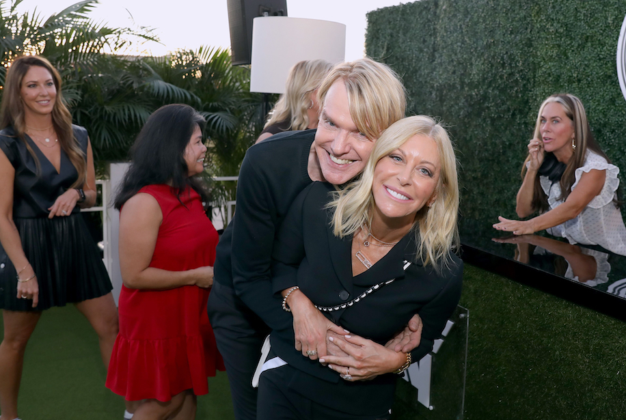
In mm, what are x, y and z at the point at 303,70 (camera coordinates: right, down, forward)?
(-39, -594, 2568)

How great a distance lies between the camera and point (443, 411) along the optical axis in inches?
89.3

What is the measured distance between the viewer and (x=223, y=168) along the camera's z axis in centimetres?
680

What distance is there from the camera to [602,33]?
4.12 meters

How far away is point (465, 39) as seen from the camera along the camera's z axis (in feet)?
17.8

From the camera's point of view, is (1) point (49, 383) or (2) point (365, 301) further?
(1) point (49, 383)

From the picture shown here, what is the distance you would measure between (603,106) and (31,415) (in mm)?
4133

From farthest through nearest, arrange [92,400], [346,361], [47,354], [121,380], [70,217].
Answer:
[47,354]
[92,400]
[70,217]
[121,380]
[346,361]

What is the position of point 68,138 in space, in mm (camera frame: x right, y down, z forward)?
(-1183, -344, 2933)

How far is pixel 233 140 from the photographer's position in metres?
6.64

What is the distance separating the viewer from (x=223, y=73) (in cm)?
690

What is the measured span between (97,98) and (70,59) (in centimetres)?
44

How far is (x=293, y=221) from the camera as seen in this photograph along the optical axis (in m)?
1.60

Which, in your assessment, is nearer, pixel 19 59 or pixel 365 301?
pixel 365 301

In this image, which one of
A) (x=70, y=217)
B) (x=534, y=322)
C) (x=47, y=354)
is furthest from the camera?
(x=47, y=354)

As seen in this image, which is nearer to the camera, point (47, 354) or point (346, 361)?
point (346, 361)

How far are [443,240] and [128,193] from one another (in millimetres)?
1246

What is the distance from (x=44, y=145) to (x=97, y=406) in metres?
1.57

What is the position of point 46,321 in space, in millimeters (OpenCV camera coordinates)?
(-2174, 908, 4911)

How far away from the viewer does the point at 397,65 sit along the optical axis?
6402 mm

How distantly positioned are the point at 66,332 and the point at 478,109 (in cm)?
392

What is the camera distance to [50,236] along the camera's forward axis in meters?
2.87

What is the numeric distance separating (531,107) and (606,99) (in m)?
0.74
